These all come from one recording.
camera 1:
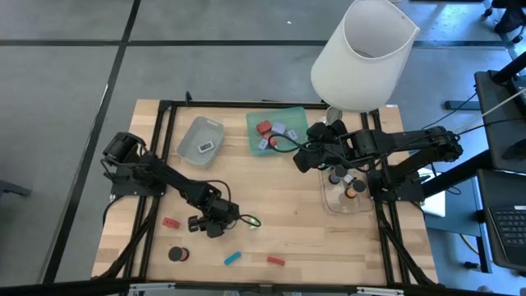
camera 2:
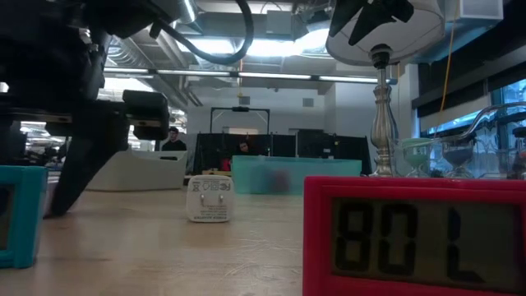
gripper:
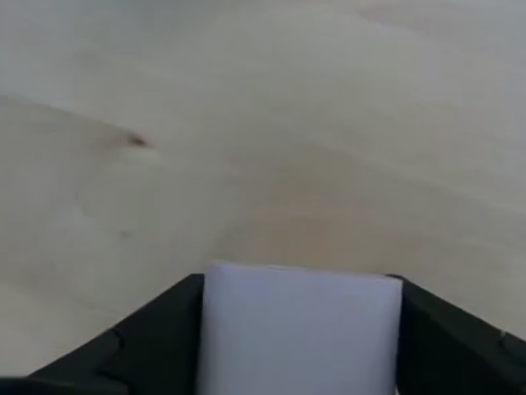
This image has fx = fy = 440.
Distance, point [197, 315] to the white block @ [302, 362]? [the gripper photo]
0.9 inches
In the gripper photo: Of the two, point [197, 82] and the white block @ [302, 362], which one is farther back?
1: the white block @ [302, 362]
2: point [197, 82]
2
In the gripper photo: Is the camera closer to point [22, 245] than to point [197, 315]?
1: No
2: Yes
1
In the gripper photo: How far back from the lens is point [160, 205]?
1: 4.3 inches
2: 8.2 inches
1
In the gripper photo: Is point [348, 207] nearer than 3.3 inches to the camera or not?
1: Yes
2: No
2
